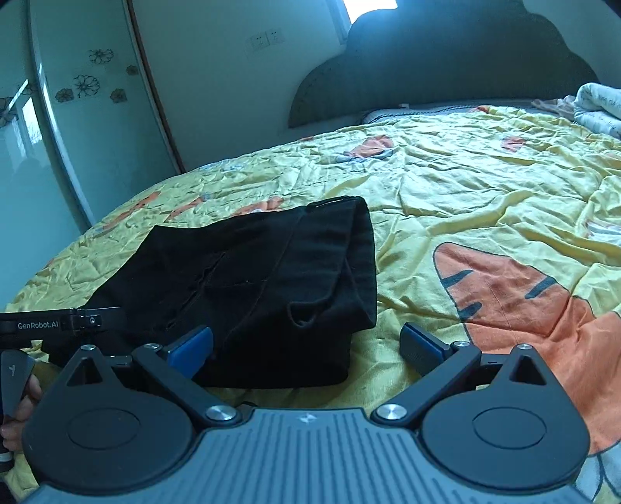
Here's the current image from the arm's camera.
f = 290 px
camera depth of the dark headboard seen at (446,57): 0.963 m.
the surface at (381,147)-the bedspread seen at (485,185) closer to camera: The bedspread seen at (485,185).
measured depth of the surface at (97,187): 1.021 m.
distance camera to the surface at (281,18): 1.035 m.
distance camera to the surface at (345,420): 0.055 m.
